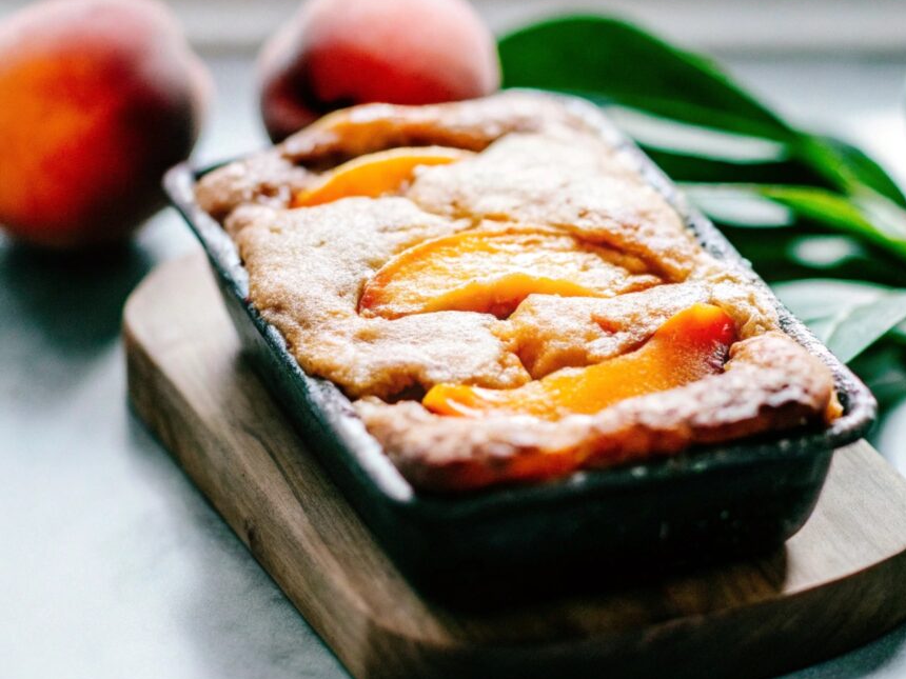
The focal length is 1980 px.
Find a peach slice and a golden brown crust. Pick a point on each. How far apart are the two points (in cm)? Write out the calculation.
Peach slice: at (604, 379), depth ≈ 47.6 cm
Golden brown crust: at (486, 344), depth ≈ 49.1 cm
Difference in the image plane ≈ 3.0 cm
Depth difference = 49.1 - 47.6 = 1.5 cm
Distance = √(difference in the image plane² + depth difference²) = √(3.0² + 1.5²) = 3.4 cm
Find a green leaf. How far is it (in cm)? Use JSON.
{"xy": [838, 217], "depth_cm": 63.1}
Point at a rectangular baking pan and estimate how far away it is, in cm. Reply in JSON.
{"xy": [575, 505], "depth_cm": 44.2}
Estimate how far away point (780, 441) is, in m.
0.45
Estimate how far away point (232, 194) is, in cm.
55.8
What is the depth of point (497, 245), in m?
0.53
